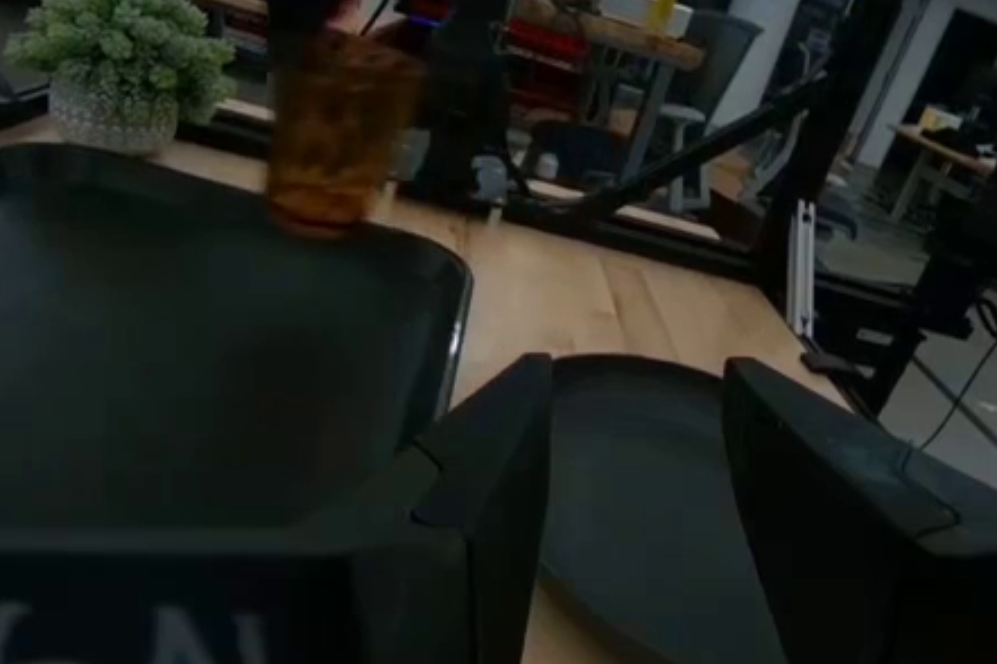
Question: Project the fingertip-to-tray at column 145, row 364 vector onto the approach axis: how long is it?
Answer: 243 millimetres

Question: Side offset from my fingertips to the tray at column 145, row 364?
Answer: 238 millimetres left

